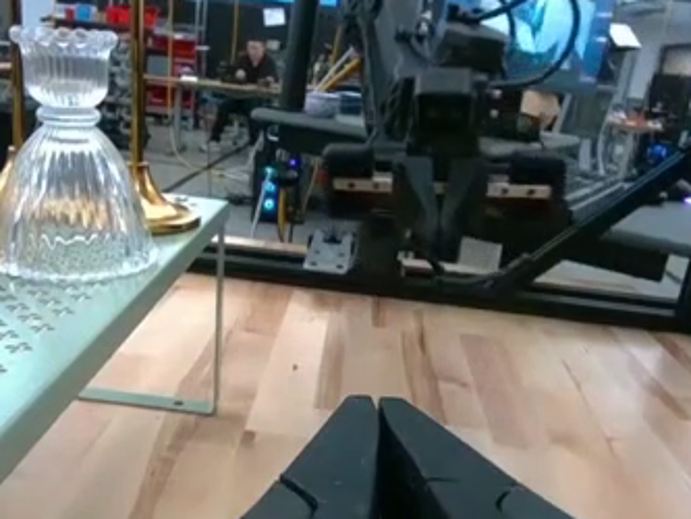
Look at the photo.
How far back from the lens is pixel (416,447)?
roughly 0.084 meters

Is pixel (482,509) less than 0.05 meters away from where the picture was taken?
no

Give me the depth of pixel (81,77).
roughly 0.296 meters

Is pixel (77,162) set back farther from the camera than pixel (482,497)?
yes

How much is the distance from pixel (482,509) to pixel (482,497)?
roughly 0.003 meters

